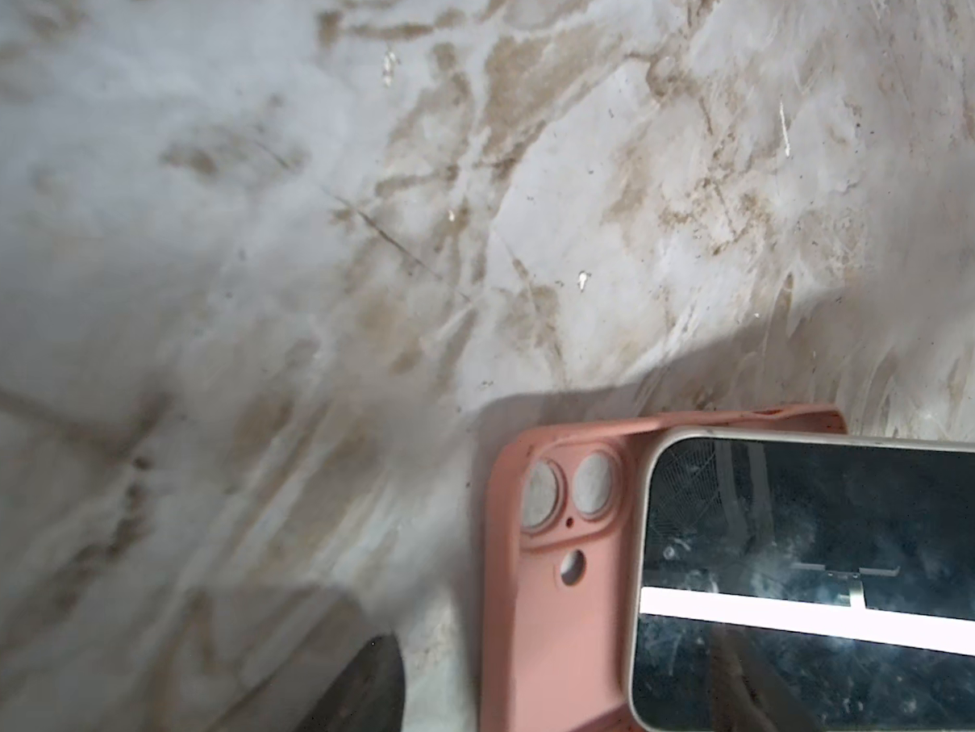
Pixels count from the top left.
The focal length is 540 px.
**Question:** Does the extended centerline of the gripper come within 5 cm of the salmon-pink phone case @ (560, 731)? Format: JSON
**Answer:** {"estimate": true}

